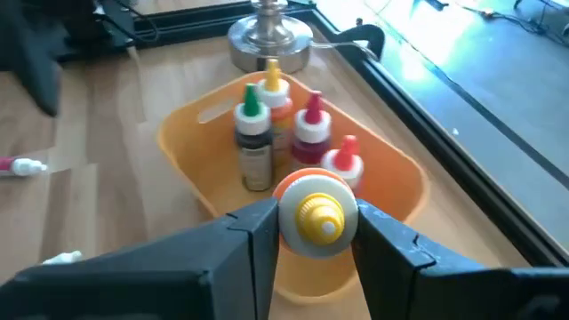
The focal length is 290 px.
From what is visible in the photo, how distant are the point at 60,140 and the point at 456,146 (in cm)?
45.9

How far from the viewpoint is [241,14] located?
51.7cm

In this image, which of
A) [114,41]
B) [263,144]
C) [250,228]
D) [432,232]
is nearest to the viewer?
[250,228]

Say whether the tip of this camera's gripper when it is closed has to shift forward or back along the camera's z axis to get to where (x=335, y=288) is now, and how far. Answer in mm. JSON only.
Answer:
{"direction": "forward", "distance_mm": 132}

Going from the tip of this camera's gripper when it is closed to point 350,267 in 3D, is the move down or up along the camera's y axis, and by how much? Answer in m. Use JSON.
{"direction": "down", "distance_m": 0.074}

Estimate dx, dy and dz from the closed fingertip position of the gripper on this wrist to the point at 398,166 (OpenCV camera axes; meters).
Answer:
(0.082, -0.014, 0.134)

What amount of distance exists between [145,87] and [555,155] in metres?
1.886

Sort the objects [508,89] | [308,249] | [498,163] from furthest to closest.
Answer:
[508,89] → [498,163] → [308,249]

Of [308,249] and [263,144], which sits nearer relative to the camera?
[308,249]

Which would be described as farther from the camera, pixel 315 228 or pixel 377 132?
pixel 377 132

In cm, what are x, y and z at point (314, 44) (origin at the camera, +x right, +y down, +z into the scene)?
(4.0, -19.0, 46.5)

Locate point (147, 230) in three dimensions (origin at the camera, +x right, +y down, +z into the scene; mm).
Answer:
(-134, 65, 271)

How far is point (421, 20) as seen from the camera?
227.1cm

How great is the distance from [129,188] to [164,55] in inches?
9.65

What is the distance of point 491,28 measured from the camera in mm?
2231

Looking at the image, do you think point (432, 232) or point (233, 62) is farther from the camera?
point (233, 62)

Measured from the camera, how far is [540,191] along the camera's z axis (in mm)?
1308

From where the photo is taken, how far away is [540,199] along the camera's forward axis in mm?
1273

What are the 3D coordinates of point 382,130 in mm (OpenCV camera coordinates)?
(119, -40, 367)

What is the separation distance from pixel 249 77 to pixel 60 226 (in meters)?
0.230

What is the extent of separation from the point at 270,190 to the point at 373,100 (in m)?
0.210

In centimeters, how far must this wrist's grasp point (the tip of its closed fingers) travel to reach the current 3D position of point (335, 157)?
9.8

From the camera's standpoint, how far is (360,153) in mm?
263

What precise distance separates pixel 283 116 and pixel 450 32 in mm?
2449

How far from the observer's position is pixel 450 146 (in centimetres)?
33.2

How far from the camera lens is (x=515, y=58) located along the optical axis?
1985 mm

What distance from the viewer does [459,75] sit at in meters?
1.840
